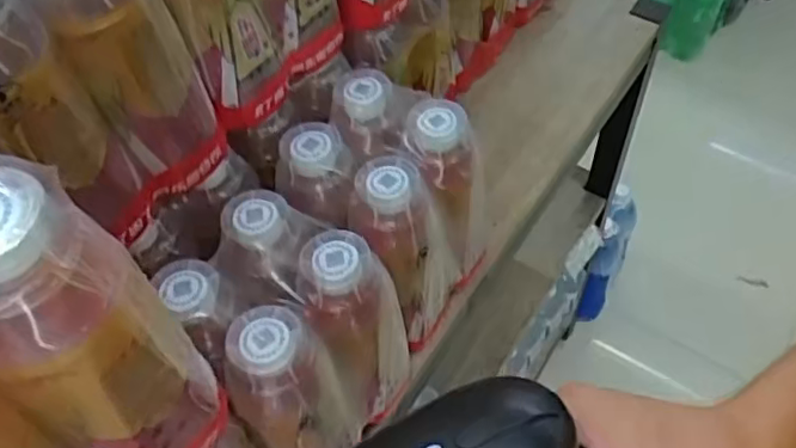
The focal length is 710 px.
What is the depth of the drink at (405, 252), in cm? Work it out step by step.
Edge pixels: (363, 164), (442, 310)
True span ≈ 12.6 cm
Span in pixels = √((442 − 363)² + (310 − 164)²) = 166 px
Depth = focal length × true span / span in pixels = 710 × 12.6 / 166 = 53.9 cm
